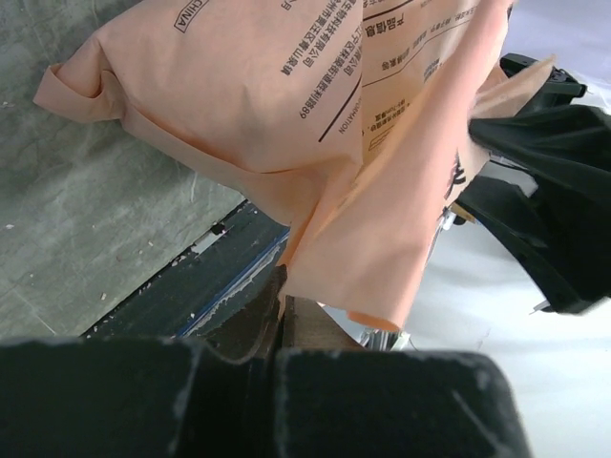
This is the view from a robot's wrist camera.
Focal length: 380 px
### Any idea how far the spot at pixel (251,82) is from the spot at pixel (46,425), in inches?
4.7 inches

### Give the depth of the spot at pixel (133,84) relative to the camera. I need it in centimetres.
13.8 centimetres

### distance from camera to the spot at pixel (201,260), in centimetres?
26.9 centimetres

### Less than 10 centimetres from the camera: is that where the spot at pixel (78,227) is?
nope

